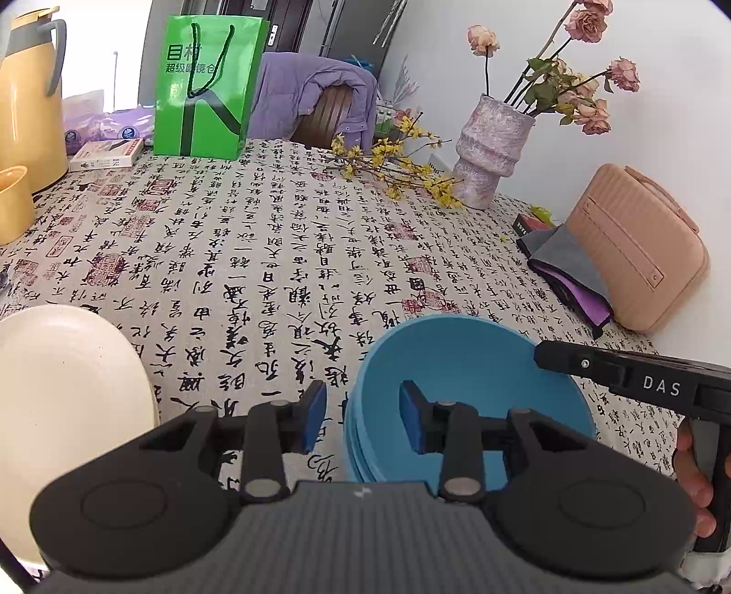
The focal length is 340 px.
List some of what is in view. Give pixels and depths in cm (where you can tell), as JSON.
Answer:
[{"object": "pink case", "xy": [640, 247], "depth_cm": 46.1}, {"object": "calligraphy tablecloth", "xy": [274, 256], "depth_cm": 38.1}, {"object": "cream bowl", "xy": [64, 402]}, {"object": "green paper bag", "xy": [206, 87], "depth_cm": 44.8}, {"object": "yellow thermos", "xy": [28, 101]}]

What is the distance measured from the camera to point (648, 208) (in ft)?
1.448

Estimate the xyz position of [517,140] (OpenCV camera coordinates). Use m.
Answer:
(0.307, -0.327, 0.576)

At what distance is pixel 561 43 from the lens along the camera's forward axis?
736 mm

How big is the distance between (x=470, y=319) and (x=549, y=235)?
0.489 m

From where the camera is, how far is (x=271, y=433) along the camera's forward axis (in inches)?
3.15

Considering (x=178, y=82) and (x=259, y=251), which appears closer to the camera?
(x=259, y=251)

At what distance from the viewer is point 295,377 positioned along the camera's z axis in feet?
0.902

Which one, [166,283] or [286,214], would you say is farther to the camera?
[286,214]

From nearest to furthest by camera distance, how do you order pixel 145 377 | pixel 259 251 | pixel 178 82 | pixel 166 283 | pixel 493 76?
pixel 145 377 < pixel 166 283 < pixel 259 251 < pixel 178 82 < pixel 493 76

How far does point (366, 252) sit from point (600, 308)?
398mm

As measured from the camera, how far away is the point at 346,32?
224.9 cm

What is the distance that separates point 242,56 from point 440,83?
1534 mm

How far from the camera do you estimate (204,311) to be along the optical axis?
295mm

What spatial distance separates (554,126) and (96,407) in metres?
1.203

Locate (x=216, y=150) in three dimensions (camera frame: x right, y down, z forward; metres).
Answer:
(-0.264, -0.277, 0.529)

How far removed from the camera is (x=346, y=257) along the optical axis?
41.8 cm

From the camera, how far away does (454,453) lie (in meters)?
0.072
